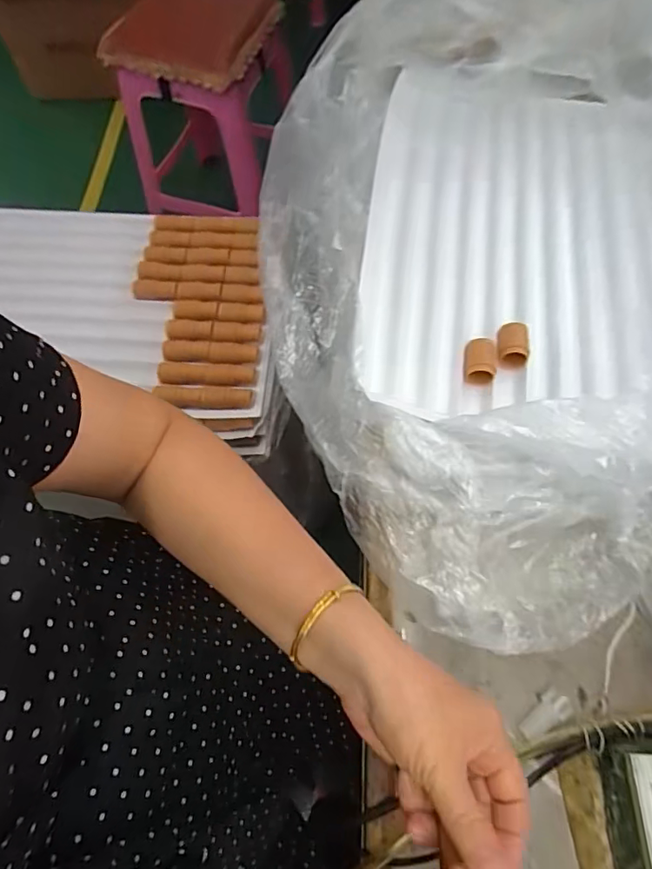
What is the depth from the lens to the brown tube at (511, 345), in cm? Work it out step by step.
Opposite edges: (513, 322), (513, 368)
True size parallel to the image plane ≈ 4.1 cm
Apparent size = 368 - 322 = 46 px
Focal length ≈ 520 px
Depth = focal length * true size / apparent size = 520 * 4.1 / 46 = 46.3 cm
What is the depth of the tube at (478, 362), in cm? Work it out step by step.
Opposite edges: (480, 337), (480, 386)
True size parallel to the image plane ≈ 4.2 cm
Apparent size = 386 - 337 = 49 px
Depth = focal length * true size / apparent size = 520 * 4.2 / 49 = 44.6 cm
